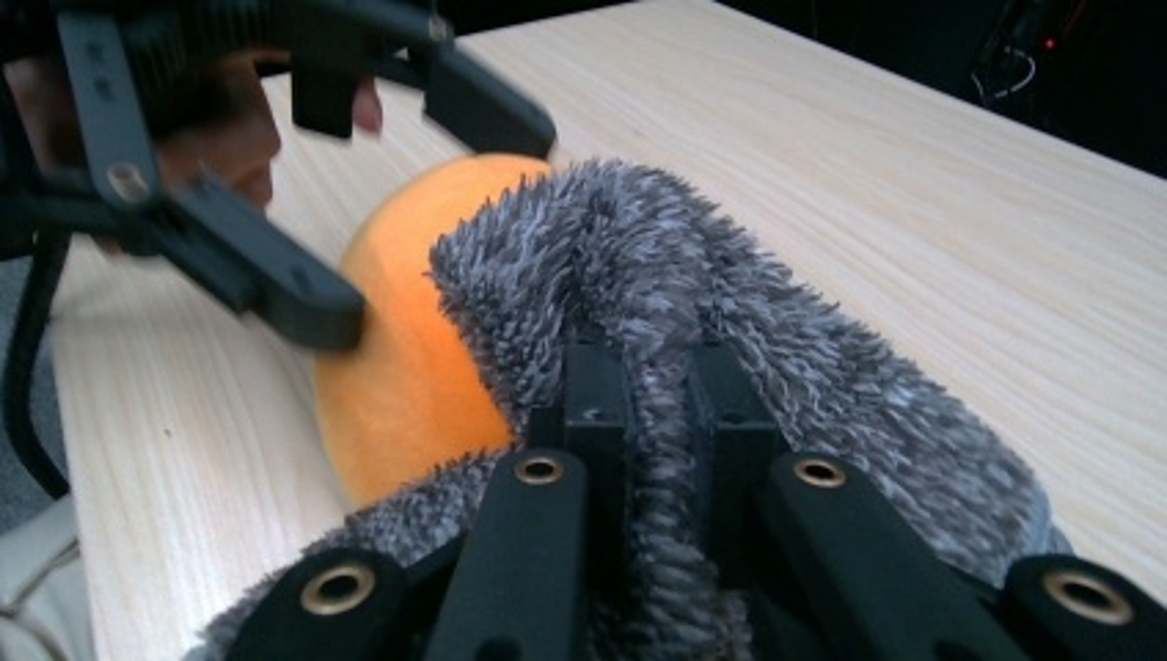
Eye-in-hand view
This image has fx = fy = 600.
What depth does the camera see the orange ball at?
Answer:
roughly 14.4 centimeters
